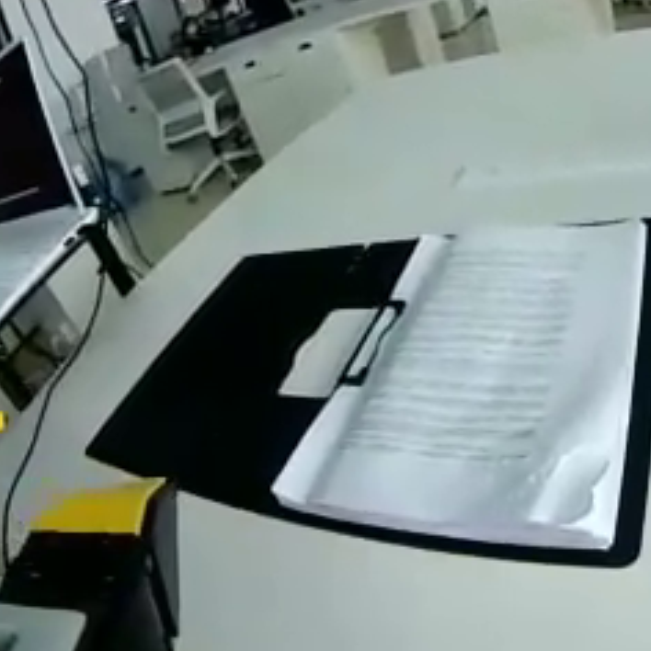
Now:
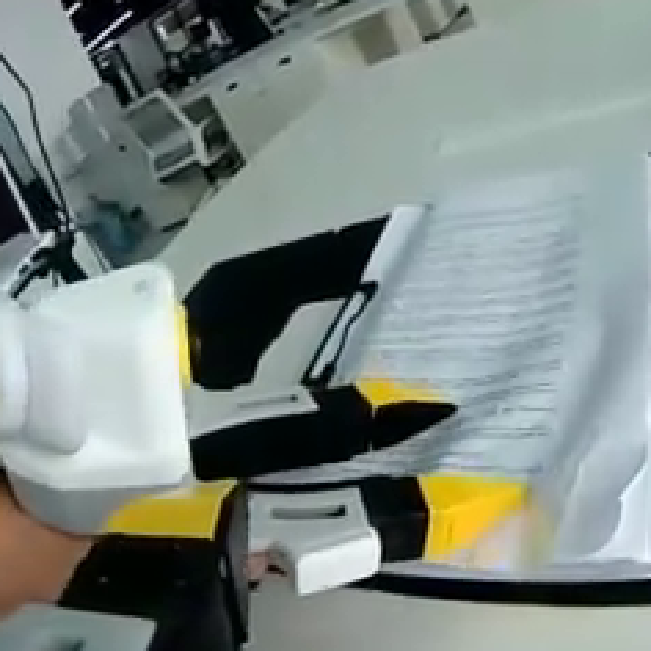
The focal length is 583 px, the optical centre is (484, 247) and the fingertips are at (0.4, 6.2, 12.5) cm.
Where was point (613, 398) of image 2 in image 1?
[590, 417]
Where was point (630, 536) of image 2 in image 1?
[589, 516]
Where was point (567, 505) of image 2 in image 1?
[543, 490]
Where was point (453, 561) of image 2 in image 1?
[450, 524]
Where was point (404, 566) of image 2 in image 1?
[410, 525]
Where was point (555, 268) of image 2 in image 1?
[554, 310]
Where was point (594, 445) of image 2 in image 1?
[571, 450]
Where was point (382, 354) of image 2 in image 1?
[408, 360]
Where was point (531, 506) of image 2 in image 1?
[515, 489]
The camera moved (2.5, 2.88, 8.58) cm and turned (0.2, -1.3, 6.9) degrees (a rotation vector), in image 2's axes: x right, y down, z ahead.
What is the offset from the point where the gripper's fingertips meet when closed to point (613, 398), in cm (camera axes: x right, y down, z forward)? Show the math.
Same point in image 1: (590, 417)
Lens distortion: small
With the camera's turn undone = (590, 417) rotated by (-0.2, 1.3, -6.9) degrees = (624, 405)
Shift in x = 624 - 613 = 11 px
Pixels from centre = 624 - 484 = 140 px
Depth = (focal length * move right - pixels from centre * move ahead) / shift = (583 * 2.5 - 140 * 8.58) / 11 = (1457.5 - 1201.2) / 11 = 256.3 / 11 = 23.3 cm
Right of the camera ≈ 5.4 cm
Down from the camera ≈ 6.3 cm
From the fingertips = (right, down, depth) - fingertips = (5.4, 6.3, 23.3) - (0.4, 6.2, 12.5) = (5.0, 0.1, 10.8) cm
Would closing now pinch that exact spot? no
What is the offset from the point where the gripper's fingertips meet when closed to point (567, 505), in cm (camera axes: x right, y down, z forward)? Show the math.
Same point in image 1: (543, 490)
Lens distortion: too large to triangulate
Depth by eye ≈ 20.0 cm
Right of the camera ≈ 3.1 cm
Down from the camera ≈ 9.6 cm
From the fingertips = (right, down, depth) - fingertips = (3.1, 9.6, 20.0) - (0.4, 6.2, 12.5) = (2.7, 3.4, 7.5) cm
Would closing now pinch that exact spot? no
